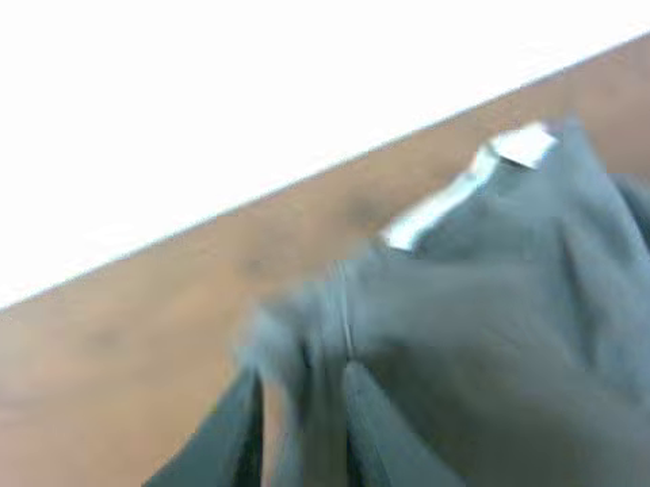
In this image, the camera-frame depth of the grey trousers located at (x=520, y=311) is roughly 0.25 m.
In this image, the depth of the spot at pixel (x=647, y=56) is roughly 0.37 m.
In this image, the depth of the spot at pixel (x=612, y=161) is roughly 0.31 m.
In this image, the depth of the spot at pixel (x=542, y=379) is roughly 0.22 m.
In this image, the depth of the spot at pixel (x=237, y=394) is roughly 0.08 m.
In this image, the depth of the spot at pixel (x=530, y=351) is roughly 0.23 m.
